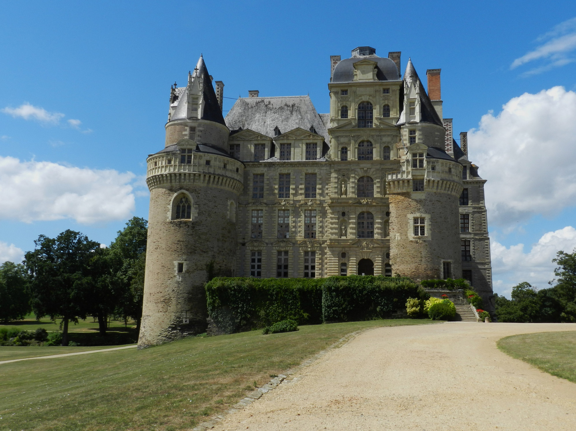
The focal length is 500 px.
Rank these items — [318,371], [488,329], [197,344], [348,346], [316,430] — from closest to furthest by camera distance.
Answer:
[316,430] → [318,371] → [348,346] → [488,329] → [197,344]

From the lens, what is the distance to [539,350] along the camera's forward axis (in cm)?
1764

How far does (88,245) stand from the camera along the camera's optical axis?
179 ft

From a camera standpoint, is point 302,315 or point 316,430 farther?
point 302,315

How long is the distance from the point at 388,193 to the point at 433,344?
69.2 feet

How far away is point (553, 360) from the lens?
1592 cm

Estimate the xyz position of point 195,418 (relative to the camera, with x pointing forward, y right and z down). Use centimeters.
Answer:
(1162, -216, 472)

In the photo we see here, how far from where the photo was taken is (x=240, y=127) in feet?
149

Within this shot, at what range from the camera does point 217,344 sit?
2788 cm

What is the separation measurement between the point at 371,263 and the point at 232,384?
1099 inches

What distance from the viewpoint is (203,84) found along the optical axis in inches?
1647

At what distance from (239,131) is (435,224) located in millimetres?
18418

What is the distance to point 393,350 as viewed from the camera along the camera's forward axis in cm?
1817

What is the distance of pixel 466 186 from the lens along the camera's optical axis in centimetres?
4662

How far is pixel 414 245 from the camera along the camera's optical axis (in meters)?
37.4

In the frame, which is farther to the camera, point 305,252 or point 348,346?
point 305,252

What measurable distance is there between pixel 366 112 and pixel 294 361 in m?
30.1

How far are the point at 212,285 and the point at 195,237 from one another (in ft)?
12.7

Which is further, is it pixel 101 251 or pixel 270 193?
pixel 101 251

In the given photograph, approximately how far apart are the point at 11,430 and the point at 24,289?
151 ft

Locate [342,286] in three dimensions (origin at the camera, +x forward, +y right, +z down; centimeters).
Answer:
(3453, 377, 493)

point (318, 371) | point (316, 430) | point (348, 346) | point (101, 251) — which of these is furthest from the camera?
point (101, 251)

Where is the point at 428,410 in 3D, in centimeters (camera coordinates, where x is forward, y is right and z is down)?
(1134, 318, 443)
